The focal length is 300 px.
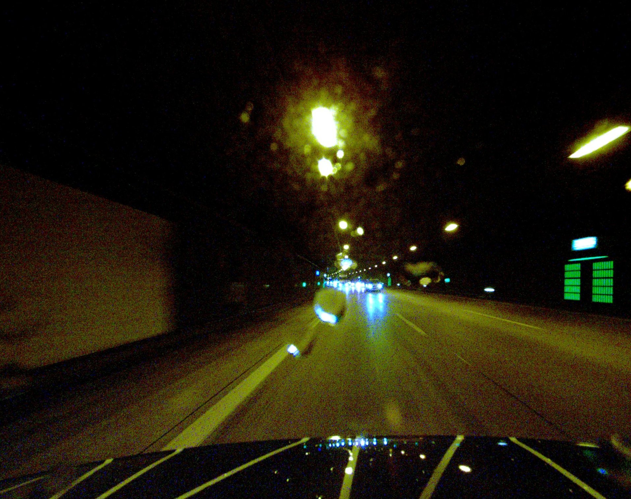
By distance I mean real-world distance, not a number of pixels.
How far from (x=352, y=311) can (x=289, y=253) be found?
10239 mm

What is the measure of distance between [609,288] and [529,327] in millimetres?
5954

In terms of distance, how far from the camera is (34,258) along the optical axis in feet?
19.2

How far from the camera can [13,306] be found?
5455 millimetres

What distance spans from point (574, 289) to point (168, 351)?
16881 millimetres

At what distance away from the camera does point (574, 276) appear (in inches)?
502

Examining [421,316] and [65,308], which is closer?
[65,308]

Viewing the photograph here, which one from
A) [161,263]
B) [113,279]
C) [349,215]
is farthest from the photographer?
[349,215]

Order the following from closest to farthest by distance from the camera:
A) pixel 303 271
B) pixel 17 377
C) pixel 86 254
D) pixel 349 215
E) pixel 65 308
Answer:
pixel 17 377 < pixel 65 308 < pixel 86 254 < pixel 349 215 < pixel 303 271

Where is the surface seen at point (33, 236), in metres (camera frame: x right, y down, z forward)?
(-4.62, -0.16, 5.87)

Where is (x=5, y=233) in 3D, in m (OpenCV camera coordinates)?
(-4.69, -0.19, 5.49)

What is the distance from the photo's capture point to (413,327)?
980 cm

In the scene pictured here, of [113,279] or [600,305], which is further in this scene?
[600,305]

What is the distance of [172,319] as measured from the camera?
9.34 metres

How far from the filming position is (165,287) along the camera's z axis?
9.11 meters

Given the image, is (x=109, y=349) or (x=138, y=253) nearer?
(x=109, y=349)

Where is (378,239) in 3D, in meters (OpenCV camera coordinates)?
(5.39, -0.78, 24.47)

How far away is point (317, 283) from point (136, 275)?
1557 inches

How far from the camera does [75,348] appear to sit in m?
6.36

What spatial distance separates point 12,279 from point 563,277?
19.2 m

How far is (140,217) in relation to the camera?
8419mm

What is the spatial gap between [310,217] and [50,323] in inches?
466

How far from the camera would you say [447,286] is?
3187cm
